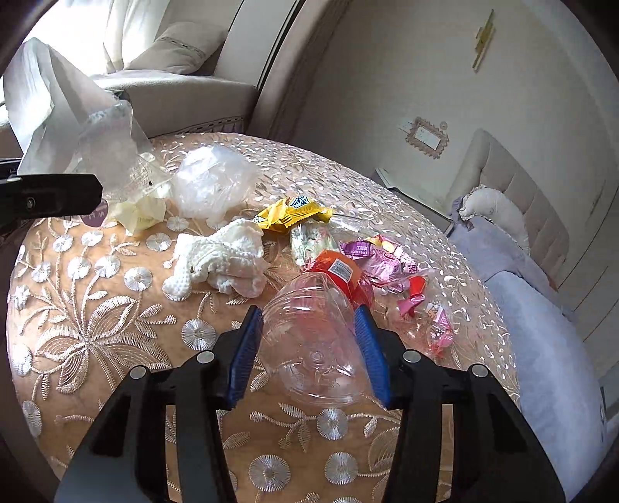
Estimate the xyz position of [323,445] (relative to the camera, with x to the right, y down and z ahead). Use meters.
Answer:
(0.009, 0.121, 0.115)

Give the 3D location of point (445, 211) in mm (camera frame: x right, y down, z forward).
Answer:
(828, -261, 1250)

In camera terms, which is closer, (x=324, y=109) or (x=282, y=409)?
(x=282, y=409)

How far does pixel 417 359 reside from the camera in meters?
0.072

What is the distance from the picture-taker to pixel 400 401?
61 millimetres

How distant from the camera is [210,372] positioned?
0.069 m

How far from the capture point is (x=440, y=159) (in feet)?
4.240

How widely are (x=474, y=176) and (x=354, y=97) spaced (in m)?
0.880

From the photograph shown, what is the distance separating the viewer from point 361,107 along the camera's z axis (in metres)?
1.178

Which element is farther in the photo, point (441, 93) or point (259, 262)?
point (441, 93)

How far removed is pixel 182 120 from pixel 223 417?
595mm

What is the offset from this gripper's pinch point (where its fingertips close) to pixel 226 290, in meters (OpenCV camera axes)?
(-0.063, -0.009, 0.041)

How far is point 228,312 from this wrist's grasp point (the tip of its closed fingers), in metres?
0.073

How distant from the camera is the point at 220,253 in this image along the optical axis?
16.9 cm

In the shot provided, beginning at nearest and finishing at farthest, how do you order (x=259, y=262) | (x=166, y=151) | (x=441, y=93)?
(x=259, y=262)
(x=166, y=151)
(x=441, y=93)

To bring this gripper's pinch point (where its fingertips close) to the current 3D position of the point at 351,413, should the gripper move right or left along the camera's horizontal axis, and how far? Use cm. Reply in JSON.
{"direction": "right", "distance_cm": 2.9}

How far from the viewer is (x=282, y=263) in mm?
233

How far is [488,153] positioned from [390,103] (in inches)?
28.26

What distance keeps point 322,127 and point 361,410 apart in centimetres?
142.4

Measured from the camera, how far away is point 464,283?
371 mm

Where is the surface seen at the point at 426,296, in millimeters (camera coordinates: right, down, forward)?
(112, 40, 204)

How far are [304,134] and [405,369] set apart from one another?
1.450 m

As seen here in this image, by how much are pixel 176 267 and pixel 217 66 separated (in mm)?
1094

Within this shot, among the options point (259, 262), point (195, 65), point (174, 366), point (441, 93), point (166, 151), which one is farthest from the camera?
point (441, 93)

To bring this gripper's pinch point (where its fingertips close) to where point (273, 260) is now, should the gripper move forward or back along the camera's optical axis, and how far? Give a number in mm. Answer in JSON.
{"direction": "forward", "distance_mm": 102}

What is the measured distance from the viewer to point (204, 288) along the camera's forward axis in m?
0.175

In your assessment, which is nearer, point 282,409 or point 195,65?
point 282,409
